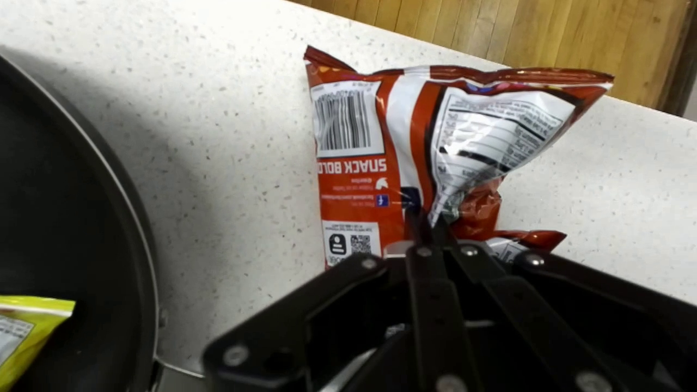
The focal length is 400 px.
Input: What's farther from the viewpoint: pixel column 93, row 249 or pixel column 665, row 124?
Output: Pixel column 665, row 124.
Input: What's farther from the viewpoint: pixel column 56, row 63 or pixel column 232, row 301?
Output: Pixel column 232, row 301.
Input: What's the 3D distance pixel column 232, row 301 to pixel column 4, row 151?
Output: Roughly 14.3 centimeters.
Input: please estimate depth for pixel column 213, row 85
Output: Roughly 22.2 centimeters.
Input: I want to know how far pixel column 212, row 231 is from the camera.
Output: Roughly 23.7 centimeters.
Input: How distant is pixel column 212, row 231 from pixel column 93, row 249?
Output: Roughly 6.2 centimeters.
